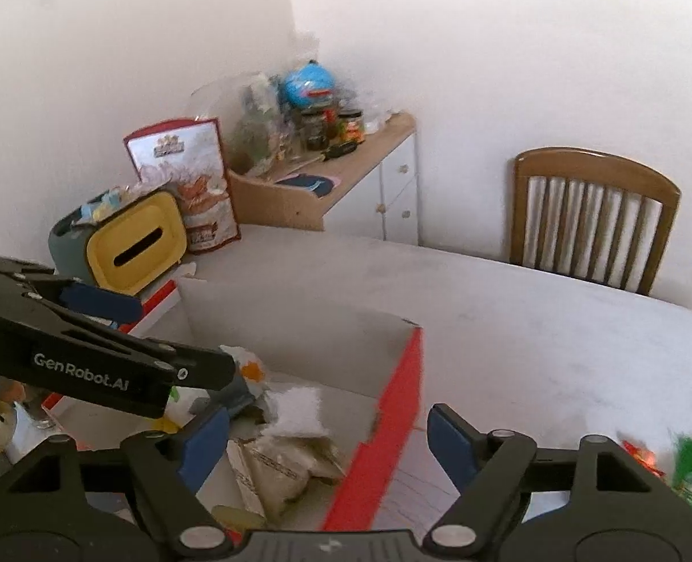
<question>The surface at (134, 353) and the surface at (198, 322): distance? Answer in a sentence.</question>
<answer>The actual distance between the surface at (134, 353) and the surface at (198, 322) is close to 338 millimeters.</answer>
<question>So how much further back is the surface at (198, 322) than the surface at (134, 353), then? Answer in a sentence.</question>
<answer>In this image, the surface at (198, 322) is behind the surface at (134, 353) by roughly 325 millimeters.</answer>
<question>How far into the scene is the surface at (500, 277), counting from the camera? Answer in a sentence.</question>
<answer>Looking through the camera, the surface at (500, 277) is about 564 millimeters away.</answer>
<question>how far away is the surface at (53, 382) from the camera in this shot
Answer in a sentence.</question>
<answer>Looking through the camera, the surface at (53, 382) is about 116 millimeters away.</answer>
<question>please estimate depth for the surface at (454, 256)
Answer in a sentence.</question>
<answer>The range from the camera to the surface at (454, 256) is 615 millimeters.</answer>
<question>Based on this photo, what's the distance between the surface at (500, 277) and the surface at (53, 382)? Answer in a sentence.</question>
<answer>The direct distance between the surface at (500, 277) and the surface at (53, 382) works out to 546 millimeters.</answer>
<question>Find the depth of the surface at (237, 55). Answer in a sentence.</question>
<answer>The range from the camera to the surface at (237, 55) is 942 millimeters.</answer>
